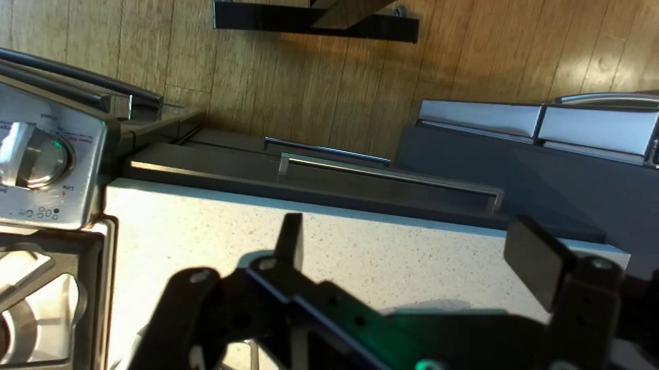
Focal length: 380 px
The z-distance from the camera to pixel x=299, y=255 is 13.8 cm.
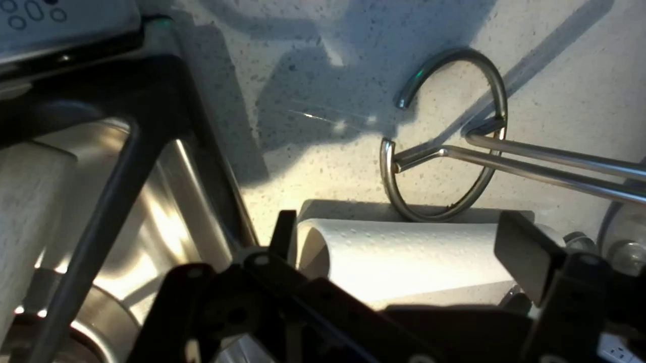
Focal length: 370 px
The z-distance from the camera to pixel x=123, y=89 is 12.7 cm.
